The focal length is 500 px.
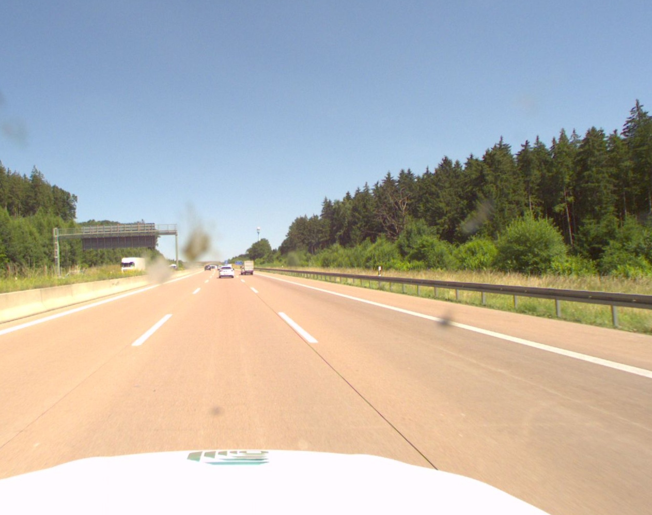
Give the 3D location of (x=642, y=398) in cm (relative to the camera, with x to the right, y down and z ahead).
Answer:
(331, 151, 632)

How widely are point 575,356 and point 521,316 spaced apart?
6287mm

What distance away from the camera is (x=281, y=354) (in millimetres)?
8396

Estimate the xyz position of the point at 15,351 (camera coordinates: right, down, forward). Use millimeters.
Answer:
(-5694, 1711, 8180)

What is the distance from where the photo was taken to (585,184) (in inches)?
3452

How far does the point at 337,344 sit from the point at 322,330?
6.14 ft

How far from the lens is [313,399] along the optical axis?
5.74m

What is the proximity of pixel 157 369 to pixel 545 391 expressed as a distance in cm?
496

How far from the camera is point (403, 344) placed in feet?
32.1

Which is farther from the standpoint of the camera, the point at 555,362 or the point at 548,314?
the point at 548,314

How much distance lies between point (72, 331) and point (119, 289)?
18.2 meters

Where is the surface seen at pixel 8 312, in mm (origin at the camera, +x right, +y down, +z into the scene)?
(-9349, 1596, 13127)

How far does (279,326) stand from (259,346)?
2886 mm

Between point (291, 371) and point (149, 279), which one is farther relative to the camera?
point (149, 279)

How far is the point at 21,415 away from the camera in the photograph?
15.0 ft

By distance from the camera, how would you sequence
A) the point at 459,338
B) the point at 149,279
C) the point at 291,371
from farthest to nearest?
the point at 149,279 > the point at 459,338 > the point at 291,371

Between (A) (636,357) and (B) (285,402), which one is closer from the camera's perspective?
(B) (285,402)

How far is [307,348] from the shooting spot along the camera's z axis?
29.7ft

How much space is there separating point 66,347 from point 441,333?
7660 millimetres

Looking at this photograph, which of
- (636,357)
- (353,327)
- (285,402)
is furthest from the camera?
(353,327)

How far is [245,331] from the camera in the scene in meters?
11.3

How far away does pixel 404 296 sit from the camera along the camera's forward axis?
23220mm

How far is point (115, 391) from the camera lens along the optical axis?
18.9ft
